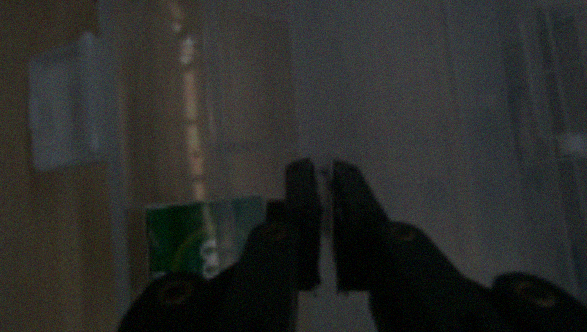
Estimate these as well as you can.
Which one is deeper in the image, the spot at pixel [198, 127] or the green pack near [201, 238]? The spot at pixel [198, 127].
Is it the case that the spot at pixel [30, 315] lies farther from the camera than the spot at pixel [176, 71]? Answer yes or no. No.
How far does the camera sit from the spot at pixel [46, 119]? 176 mm.
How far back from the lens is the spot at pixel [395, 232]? 73 mm.
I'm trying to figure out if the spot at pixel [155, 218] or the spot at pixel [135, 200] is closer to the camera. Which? The spot at pixel [155, 218].
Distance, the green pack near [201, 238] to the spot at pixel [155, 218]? 29 mm.
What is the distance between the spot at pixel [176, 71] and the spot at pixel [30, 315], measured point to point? 211 mm.
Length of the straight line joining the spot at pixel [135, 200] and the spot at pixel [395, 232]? 226 mm.
